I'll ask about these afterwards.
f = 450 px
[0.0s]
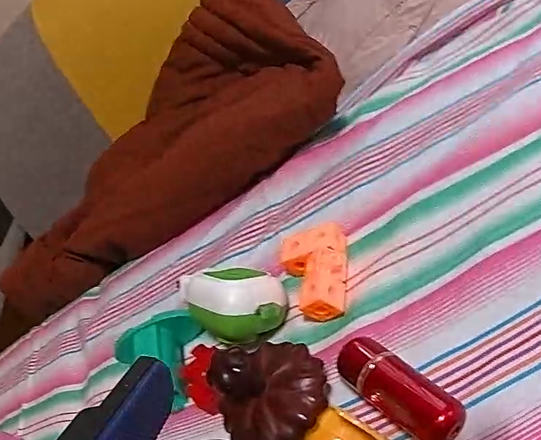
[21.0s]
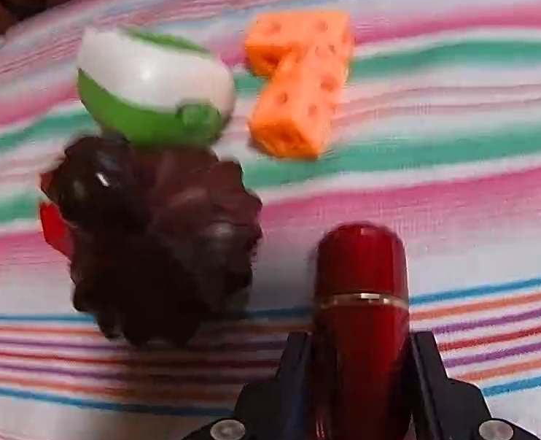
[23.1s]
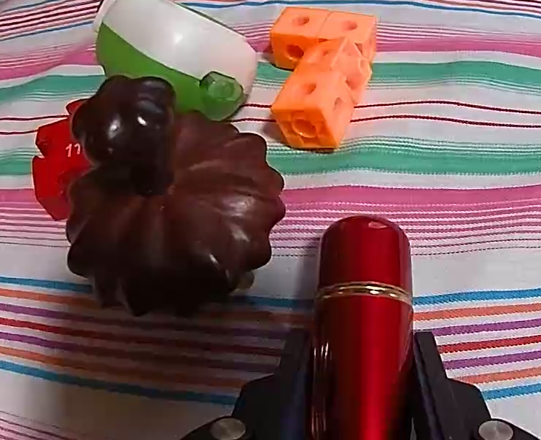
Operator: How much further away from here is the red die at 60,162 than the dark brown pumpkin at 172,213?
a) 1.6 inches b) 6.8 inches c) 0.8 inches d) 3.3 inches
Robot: a)
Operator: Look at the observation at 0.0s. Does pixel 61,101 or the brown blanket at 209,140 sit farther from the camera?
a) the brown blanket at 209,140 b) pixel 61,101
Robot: b)
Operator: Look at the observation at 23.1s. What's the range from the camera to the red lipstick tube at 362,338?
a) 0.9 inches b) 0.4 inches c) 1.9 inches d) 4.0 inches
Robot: d)
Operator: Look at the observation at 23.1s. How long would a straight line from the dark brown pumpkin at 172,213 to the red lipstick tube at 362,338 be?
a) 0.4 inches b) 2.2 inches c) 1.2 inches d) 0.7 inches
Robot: b)
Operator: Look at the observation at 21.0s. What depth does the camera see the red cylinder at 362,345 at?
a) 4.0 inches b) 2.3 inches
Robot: a)
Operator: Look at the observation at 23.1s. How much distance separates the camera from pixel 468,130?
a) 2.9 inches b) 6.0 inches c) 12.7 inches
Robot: b)
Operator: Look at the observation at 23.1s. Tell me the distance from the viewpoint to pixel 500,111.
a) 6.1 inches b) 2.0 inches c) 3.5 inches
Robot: a)
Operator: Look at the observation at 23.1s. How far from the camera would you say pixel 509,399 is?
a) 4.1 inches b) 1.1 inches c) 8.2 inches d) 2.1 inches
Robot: a)
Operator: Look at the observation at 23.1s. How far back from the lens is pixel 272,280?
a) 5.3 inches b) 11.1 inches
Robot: a)
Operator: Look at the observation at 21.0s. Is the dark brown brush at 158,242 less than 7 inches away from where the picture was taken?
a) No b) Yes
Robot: b)
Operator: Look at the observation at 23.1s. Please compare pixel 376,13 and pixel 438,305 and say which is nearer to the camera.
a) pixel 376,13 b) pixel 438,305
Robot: b)
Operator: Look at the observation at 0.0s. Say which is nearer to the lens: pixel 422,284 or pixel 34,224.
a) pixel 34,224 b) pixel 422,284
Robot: b)
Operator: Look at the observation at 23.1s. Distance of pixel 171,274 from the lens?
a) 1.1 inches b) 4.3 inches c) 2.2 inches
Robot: b)
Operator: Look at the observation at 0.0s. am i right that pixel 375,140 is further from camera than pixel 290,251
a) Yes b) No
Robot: a)
